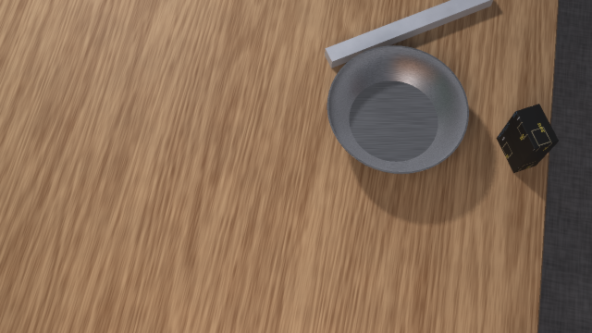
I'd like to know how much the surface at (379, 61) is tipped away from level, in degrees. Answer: 53 degrees
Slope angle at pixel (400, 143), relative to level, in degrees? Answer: 0 degrees
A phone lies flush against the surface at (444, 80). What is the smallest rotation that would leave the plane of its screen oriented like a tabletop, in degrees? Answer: 56 degrees
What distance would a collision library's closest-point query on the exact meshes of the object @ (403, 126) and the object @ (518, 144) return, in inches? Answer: 1.8 inches
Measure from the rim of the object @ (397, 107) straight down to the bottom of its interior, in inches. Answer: 1.5 inches
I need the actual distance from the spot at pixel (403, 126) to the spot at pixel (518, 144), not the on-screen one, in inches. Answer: 5.6 inches
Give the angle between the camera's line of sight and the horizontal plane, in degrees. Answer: 69 degrees
